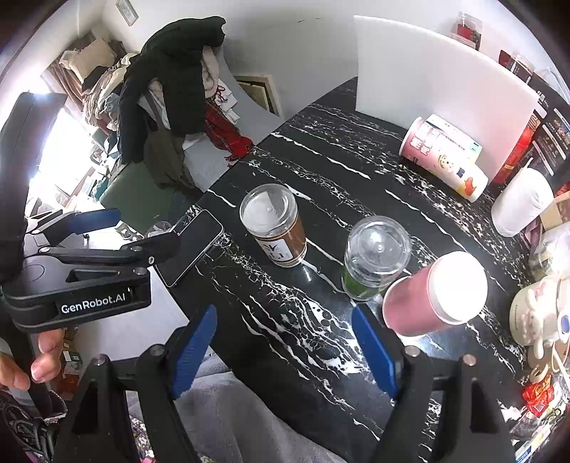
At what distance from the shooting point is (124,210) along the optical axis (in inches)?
36.54

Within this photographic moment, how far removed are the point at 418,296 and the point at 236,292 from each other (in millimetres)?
252

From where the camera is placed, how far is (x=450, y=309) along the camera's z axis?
13.2cm

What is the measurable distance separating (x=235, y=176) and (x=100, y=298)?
38.6 centimetres

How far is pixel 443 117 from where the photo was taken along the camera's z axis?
0.290 metres

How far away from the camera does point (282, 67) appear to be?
2.309 ft

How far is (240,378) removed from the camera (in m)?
0.272

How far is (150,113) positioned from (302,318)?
3.074 ft

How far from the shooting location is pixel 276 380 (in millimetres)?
262

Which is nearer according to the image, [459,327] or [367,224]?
[367,224]

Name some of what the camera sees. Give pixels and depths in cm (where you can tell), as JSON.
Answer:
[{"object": "white board", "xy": [438, 75]}, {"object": "pink printed paper cup", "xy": [442, 160], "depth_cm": 27.6}, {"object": "brown label", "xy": [293, 239], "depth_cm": 25.0}, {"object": "green label", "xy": [374, 258], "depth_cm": 17.2}, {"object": "black phone", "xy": [192, 246], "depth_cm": 37.0}]

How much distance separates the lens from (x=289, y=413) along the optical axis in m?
0.238

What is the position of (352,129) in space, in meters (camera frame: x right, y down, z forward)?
(0.152, -0.256, 0.416)

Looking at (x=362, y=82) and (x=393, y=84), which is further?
(x=362, y=82)

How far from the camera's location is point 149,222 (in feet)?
3.538

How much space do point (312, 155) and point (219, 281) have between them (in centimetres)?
29.3

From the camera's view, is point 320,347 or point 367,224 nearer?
point 367,224

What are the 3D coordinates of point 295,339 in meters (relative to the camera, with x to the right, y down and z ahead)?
(0.016, 0.129, 0.281)
